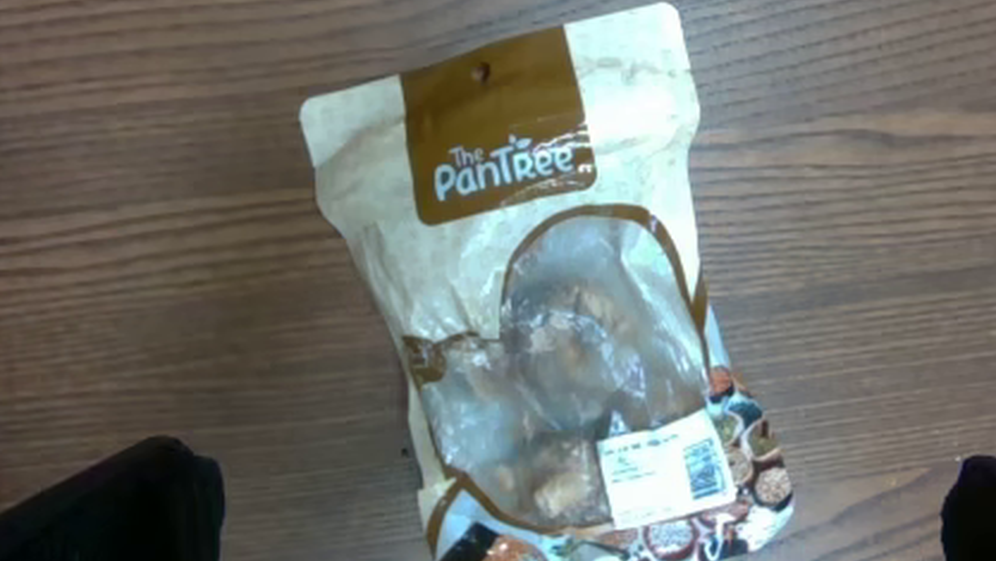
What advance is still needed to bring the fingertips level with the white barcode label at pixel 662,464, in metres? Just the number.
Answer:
0.156
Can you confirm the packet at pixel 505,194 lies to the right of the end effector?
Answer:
nope
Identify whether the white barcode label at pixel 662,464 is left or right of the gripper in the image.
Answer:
right
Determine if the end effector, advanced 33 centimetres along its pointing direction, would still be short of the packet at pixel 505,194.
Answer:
nope
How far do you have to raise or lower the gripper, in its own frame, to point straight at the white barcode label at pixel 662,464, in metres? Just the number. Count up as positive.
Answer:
-0.149
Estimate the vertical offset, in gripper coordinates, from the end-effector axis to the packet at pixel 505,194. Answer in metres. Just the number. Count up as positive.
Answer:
-0.050
